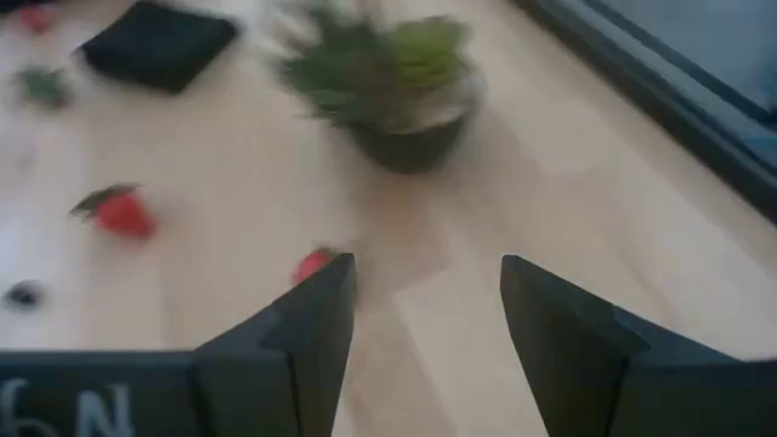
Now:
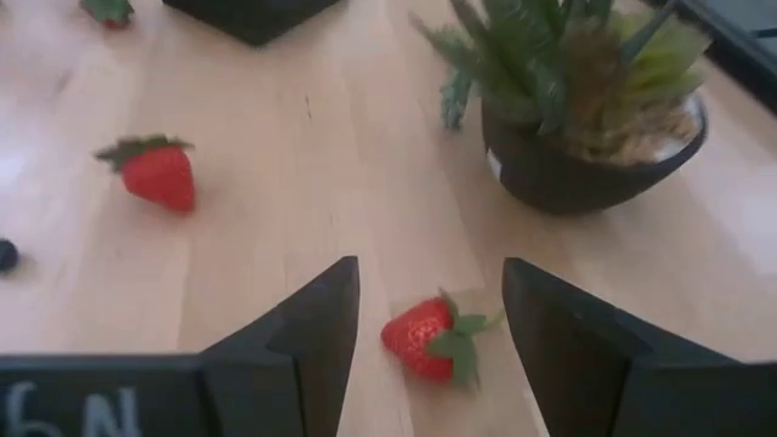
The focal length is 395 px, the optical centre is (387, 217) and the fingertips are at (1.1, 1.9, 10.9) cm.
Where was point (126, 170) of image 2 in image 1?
[100, 214]
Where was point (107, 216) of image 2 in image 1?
[92, 250]
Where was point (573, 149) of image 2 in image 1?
[387, 129]
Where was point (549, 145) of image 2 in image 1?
[373, 130]
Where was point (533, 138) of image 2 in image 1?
[364, 128]
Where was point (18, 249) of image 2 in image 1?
[33, 288]
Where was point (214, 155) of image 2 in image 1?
[159, 189]
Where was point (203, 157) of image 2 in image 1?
[152, 191]
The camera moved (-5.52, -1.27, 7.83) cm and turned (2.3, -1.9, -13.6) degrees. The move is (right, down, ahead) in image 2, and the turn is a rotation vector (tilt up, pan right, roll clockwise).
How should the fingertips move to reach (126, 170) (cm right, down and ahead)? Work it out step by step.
In image 1: (100, 214)
Lens distortion: small
With the camera's turn undone = (100, 214) rotated by (-2.3, 1.9, 13.6) degrees = (127, 165)
Disparity in y = 165 - 170 = -5 px, too small to triangulate
Estimated depth ≈ 18.6 cm
Right of the camera = (x - centre x) · depth / focal length = (126 - 387) · 18.6 / 395 = -12.3 cm
Down from the camera = (y - centre y) · depth / focal length = (170 - 217) · 18.6 / 395 = -2.2 cm
Offset = (right, down, depth) - fingertips = (-12.3, -2.2, 18.6) - (1.1, 1.9, 10.9) = (-13.4, -4.1, 7.7) cm
Between the fingers? no
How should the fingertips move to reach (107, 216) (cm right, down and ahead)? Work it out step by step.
In image 1: (92, 250)
Lens distortion: small
With the camera's turn undone = (92, 250) rotated by (-2.3, 1.9, 13.6) degrees = (110, 198)
Disparity in y = 198 - 216 = -18 px
Pixels from centre = 198 - 217 = -19 px
Depth = (focal length · move down - pixels from centre · move ahead) / disparity = (395 · (-1.27) - (-19) · 7.83) / (-18) = (-501.65 - (-148.77)) / (-18) = -352.88 / (-18) = 19.6 cm
Right of the camera ≈ -14.1 cm
Down from the camera ≈ 0.0 cm
Offset = (right, down, depth) - fingertips = (-14.1, 0.0, 19.6) - (1.1, 1.9, 10.9) = (-15.2, -1.9, 8.7) cm
Between the fingers? no
